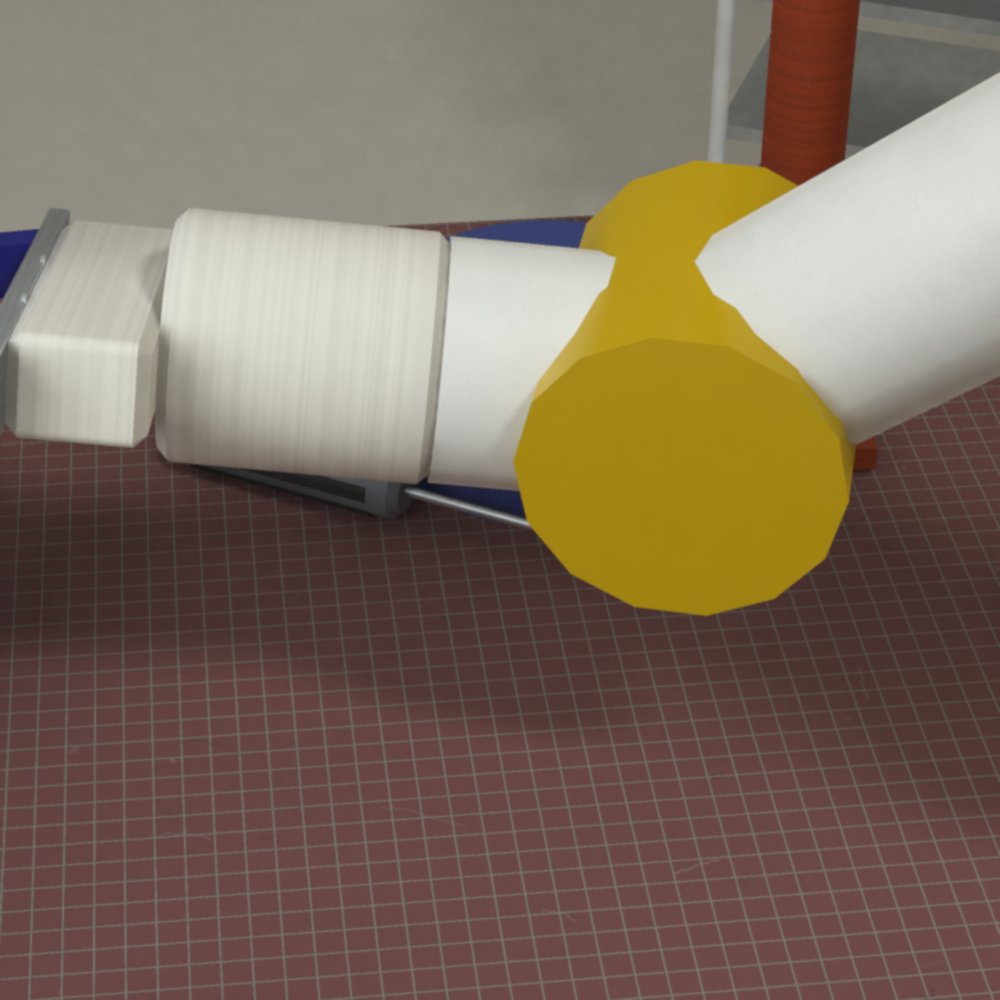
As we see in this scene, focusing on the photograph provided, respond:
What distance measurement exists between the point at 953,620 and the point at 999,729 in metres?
0.051

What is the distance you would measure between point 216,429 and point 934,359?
0.597 feet

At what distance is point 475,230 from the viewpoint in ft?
2.939

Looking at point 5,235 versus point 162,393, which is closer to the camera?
point 162,393

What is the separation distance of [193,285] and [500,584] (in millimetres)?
184

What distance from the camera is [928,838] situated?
725 millimetres

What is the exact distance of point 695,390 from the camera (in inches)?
25.80

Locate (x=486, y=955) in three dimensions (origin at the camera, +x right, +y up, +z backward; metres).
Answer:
(-0.003, -0.118, -0.688)

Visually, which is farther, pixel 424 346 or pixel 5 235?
pixel 5 235

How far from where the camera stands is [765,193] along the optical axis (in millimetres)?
710

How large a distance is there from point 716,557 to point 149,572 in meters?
0.213

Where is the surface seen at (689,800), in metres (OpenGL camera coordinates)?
(0.053, -0.083, -0.737)

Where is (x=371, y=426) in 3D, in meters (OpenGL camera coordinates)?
(-0.033, 0.019, -0.677)

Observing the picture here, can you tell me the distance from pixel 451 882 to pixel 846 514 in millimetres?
209

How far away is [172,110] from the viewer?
9.735ft

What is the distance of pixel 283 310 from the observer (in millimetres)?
670

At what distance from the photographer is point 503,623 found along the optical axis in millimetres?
800

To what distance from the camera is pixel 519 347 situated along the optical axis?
674mm

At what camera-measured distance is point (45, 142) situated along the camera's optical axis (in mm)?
2903

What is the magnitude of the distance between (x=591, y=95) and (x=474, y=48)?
0.581 feet
